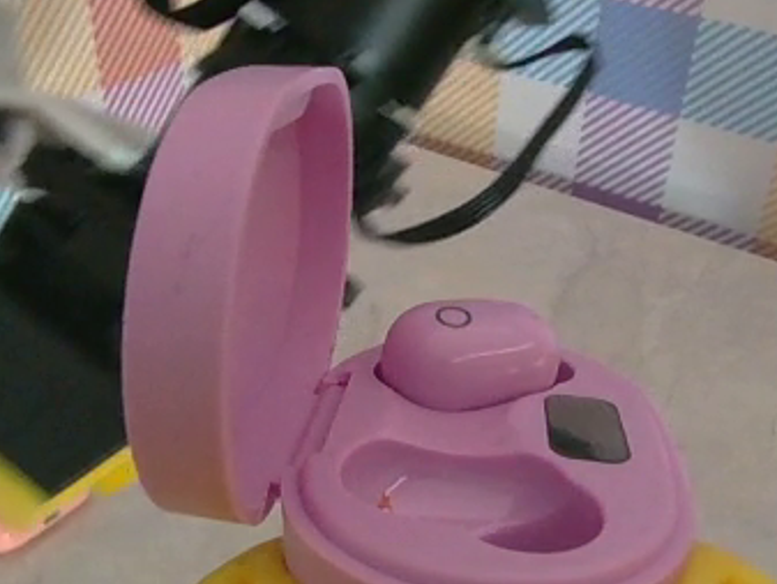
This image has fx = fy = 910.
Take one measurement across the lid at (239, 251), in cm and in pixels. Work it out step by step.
Physical size ≈ 4.0 cm
Edges: (202, 515), (266, 68)
Size in the image = √((266 - 202)² + (515 - 68)²) = 452 px
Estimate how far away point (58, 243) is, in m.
0.221
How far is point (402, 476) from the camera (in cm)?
8.9
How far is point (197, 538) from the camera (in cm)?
44.3
